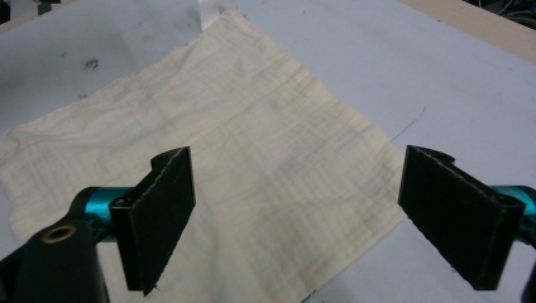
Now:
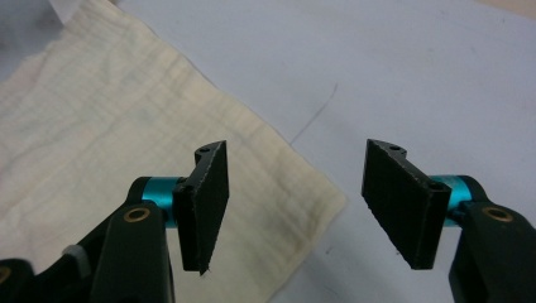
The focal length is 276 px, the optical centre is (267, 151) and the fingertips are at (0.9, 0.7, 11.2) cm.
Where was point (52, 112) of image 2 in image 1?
[196, 91]
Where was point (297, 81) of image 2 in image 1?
[396, 99]
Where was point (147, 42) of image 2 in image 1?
[273, 52]
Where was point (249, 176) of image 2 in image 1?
[360, 159]
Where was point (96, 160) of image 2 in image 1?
[239, 130]
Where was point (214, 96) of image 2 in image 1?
[331, 99]
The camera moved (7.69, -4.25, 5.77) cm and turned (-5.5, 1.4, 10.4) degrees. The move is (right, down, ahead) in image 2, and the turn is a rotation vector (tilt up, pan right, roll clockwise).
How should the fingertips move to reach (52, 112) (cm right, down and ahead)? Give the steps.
Match in image 1: (196, 91)
Lens distortion: small
Without the rotation = (196, 91) rotated by (5.5, -1.4, -10.4) degrees = (175, 77)
Parallax in x = 175 - 52 = 123 px
Pixels from centre = 175 - 267 = -92 px
Depth = (focal length * move right - pixels from centre * move ahead) / parallax = (276 * 7.69 - (-92) * 5.77) / 123 = (2122.44 - (-530.84)) / 123 = 2653.28 / 123 = 21.6 cm
Right of the camera: about -17.1 cm
Down from the camera: about -3.0 cm
Offset = (right, down, depth) - fingertips = (-17.1, -3.0, 21.6) - (0.9, 0.7, 11.2) = (-18.0, -3.7, 10.4) cm
Between the fingers? no
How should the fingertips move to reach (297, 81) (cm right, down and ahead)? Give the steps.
Match in image 1: (396, 99)
Lens distortion: small
Without the rotation = (396, 99) rotated by (5.5, -1.4, -10.4) degrees = (377, 49)
Parallax in x = 377 - 297 = 80 px
Pixels from centre = 377 - 267 = 110 px
Depth = (focal length * move right - pixels from centre * move ahead) / parallax = (276 * 7.69 - 110 * 5.77) / 80 = (2122.44 - 634.7) / 80 = 1487.74 / 80 = 18.6 cm
Right of the camera = (x - centre x) * depth / focal length = (297 - 267) * 18.6 / 276 = 2.0 cm
Down from the camera = (y - centre y) * depth / focal length = (81 - 151) * 18.6 / 276 = -4.7 cm
Offset = (right, down, depth) - fingertips = (2.0, -4.7, 18.6) - (0.9, 0.7, 11.2) = (1.1, -5.4, 7.4) cm
Between the fingers? no
